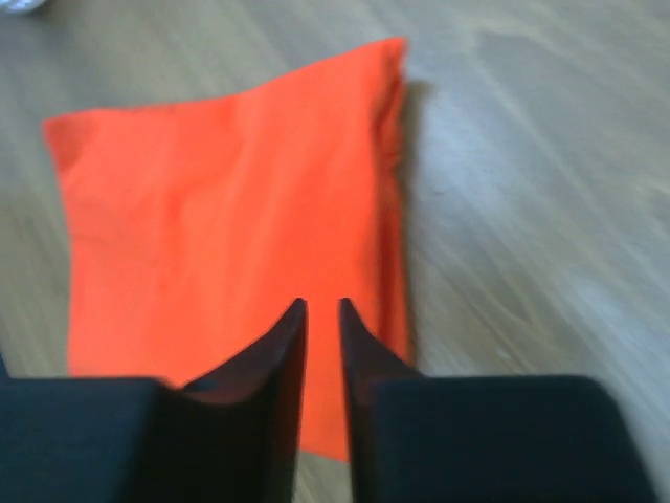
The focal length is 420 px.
Q1. Please estimate how far the cloth @ (220, 210) lies from the surface at (113, 195). Use cm.
A1. approx 10.5 centimetres

Q2. Is distance camera to the surface at (645, 225) smaller than 35 centimetres? Write 1 for yes and 0 for no.
A2. 1

Q3. Is the surface at (606, 184) farther from the camera than the cloth @ (220, 210)? Write 1 for yes and 0 for no.
A3. 0

Q4. Give me the depth of the surface at (113, 195). Use cm.
A4. 30.0 centimetres, roughly.

Q5. Camera distance of the surface at (376, 282)? Use cm.
A5. 20.6 centimetres from the camera.

Q6. What distance is the surface at (363, 348) from the camera at? Use cm.
A6. It's roughly 9.7 centimetres from the lens.

